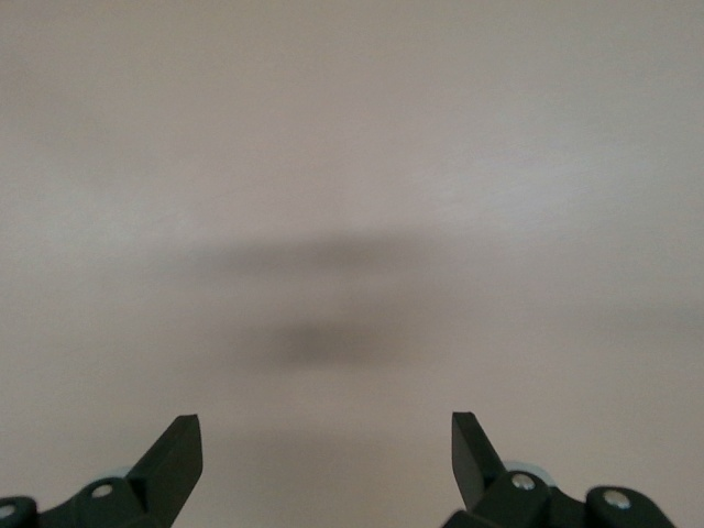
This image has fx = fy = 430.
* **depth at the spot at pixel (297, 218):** 15.5 in.
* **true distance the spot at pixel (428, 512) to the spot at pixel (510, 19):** 17.5 in.
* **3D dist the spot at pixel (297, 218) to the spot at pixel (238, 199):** 2.4 in.
